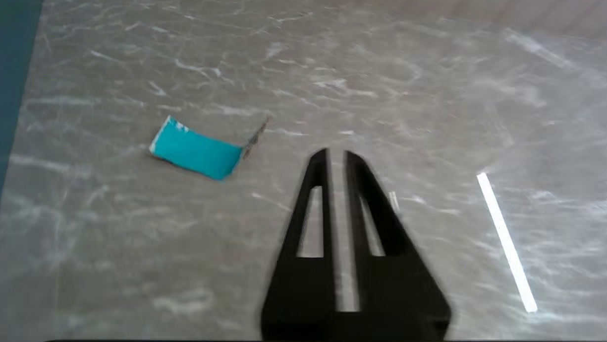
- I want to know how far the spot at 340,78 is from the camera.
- Along the camera's viewing axis, the spot at 340,78 is 39.6 centimeters out.
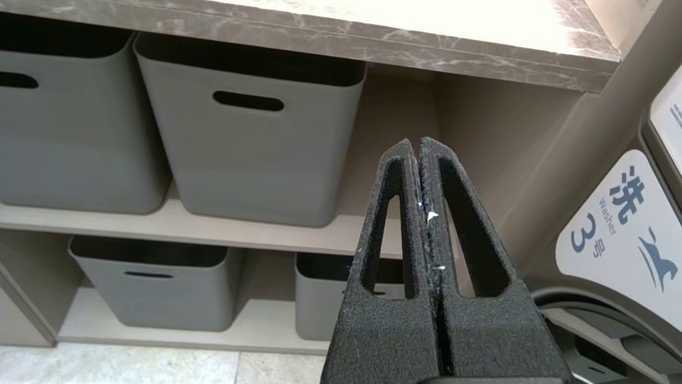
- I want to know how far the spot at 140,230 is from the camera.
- Along the camera's viewing axis, the spot at 140,230 is 72.4 centimeters out.
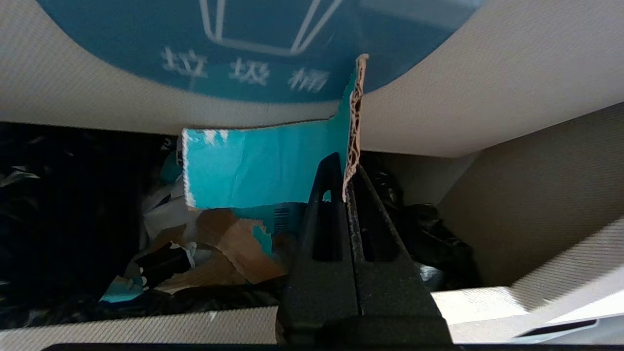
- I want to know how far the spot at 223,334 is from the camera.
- Along the camera's viewing axis, the spot at 223,334 is 12.8 centimeters out.
